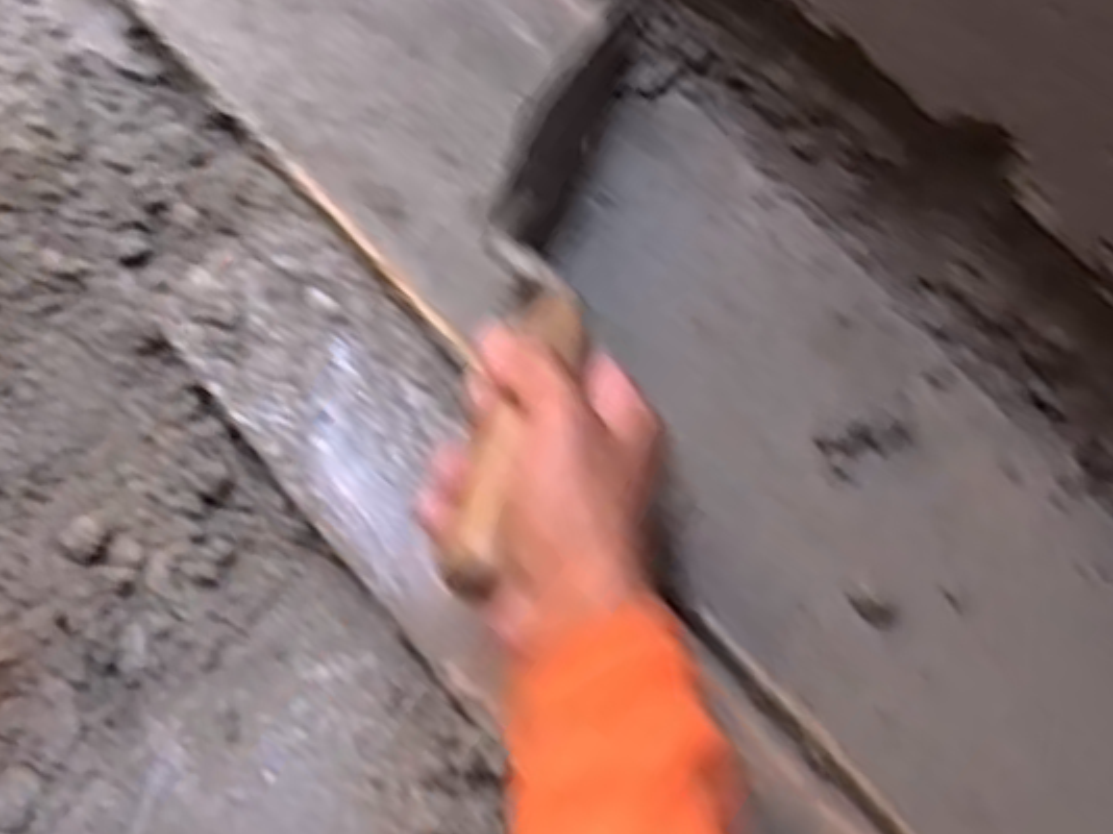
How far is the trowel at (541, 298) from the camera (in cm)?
53.0
